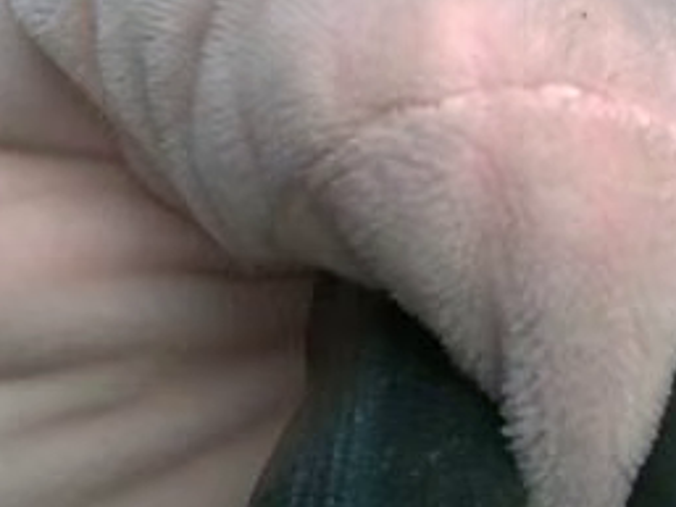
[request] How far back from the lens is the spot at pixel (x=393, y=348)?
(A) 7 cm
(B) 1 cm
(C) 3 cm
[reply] (A)
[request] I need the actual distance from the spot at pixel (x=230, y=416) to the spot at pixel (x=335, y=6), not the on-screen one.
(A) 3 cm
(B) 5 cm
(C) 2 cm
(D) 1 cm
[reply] (B)
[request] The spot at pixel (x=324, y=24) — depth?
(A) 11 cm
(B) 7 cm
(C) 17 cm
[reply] (B)
